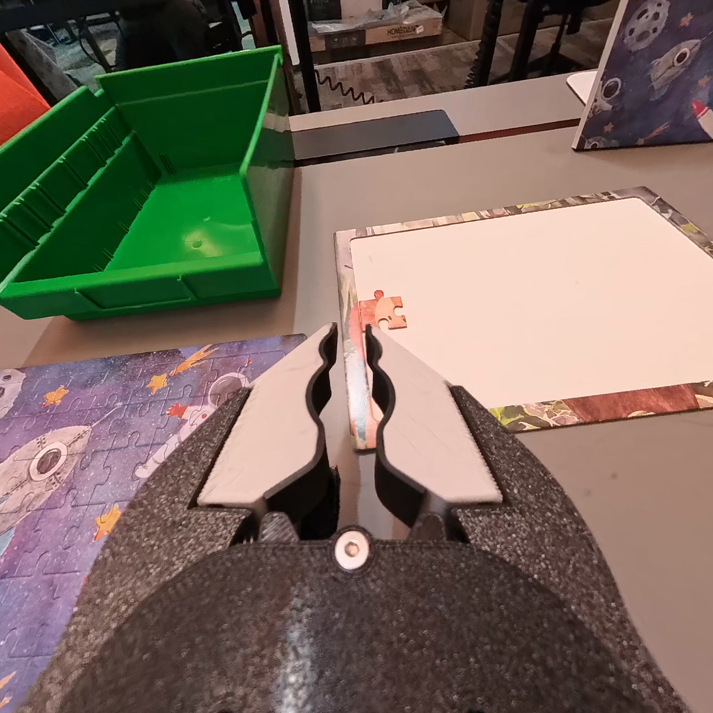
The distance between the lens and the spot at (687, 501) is 5.7in.
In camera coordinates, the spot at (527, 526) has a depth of 2.3in.
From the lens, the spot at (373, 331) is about 5.0in away.
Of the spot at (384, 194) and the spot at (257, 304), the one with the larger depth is the spot at (384, 194).
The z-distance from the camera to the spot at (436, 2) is 117.8in.
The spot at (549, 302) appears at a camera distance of 8.7in.
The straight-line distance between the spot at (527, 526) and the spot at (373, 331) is 3.4in.
